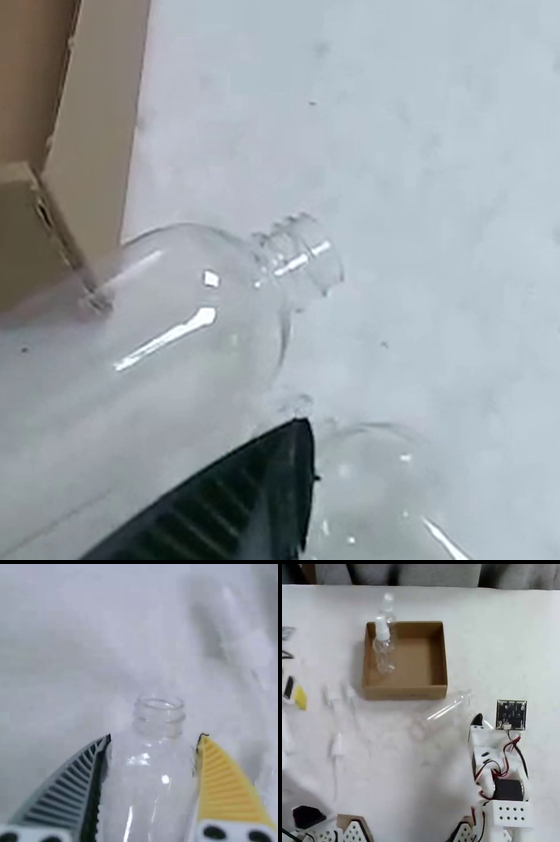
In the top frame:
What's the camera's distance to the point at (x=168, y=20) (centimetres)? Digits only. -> 26.9
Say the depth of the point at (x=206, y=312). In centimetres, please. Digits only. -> 21.1
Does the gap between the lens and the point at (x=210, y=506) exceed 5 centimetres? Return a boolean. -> True
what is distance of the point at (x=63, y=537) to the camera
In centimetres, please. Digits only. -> 18.9
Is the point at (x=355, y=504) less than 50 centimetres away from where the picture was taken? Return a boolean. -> True
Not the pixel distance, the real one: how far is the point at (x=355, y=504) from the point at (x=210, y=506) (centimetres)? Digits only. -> 8.1
